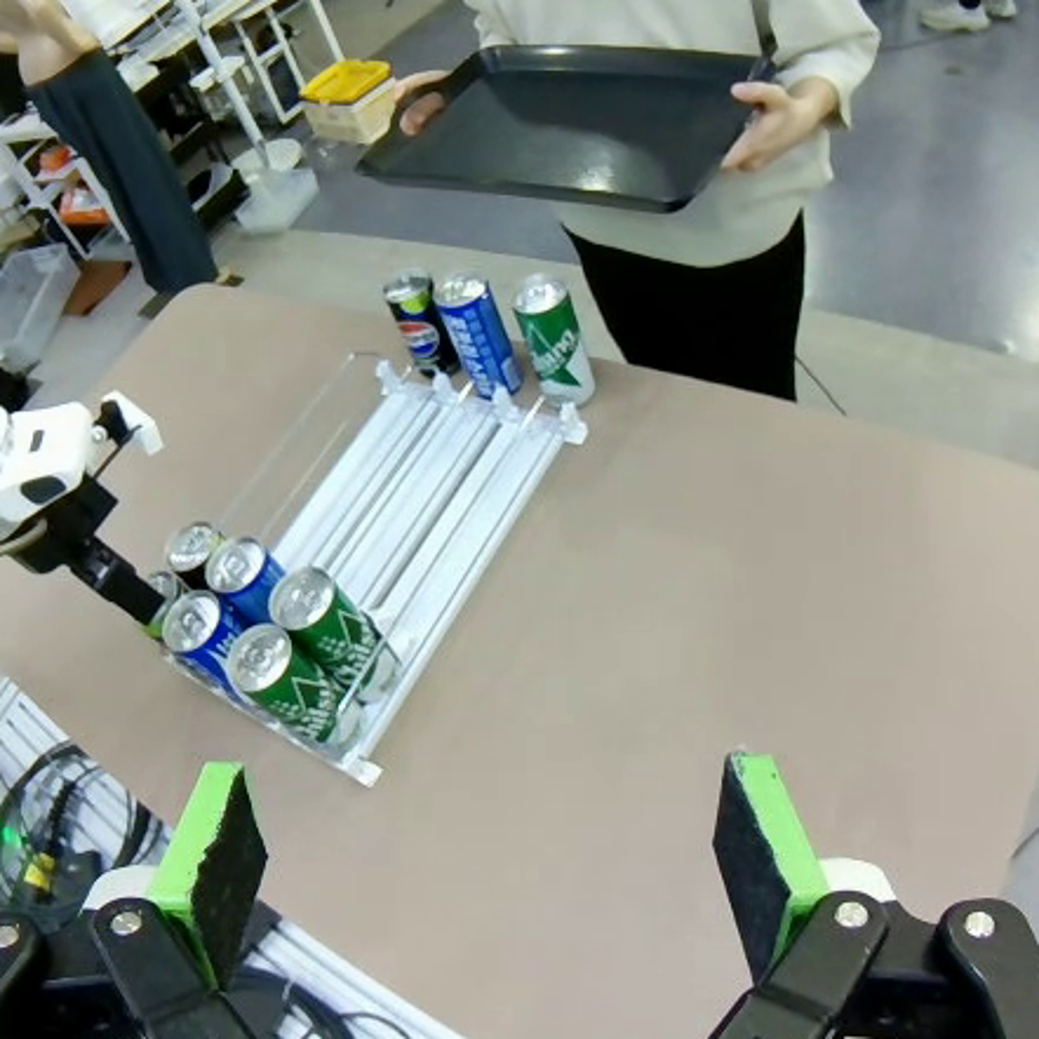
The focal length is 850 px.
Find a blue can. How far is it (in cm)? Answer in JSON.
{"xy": [243, 572], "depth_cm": 61.6}
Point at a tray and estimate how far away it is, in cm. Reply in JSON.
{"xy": [610, 125], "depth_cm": 71.9}
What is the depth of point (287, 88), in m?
3.711
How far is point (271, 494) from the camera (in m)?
0.865
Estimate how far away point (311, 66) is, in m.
3.833
